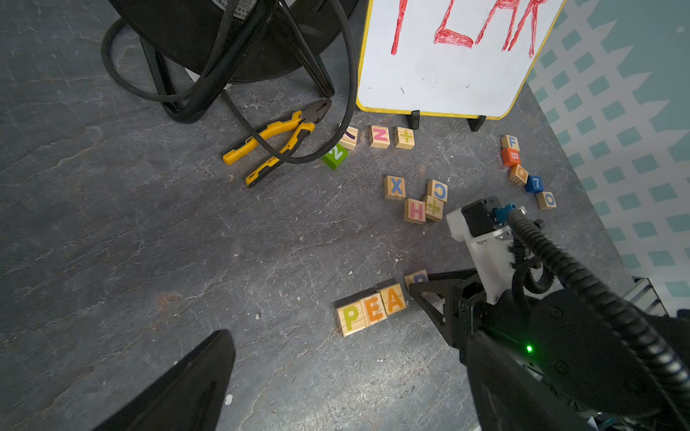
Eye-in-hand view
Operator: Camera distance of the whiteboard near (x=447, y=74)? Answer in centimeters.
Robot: 38.6cm
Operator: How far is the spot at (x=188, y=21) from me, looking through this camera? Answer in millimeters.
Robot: 220mm
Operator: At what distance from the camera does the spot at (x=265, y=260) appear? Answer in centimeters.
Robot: 28.3cm
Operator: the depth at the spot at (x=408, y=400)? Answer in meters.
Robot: 0.288m
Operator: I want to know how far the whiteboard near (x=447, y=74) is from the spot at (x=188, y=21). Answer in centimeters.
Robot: 35.0cm
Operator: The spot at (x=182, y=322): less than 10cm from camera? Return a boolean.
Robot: false
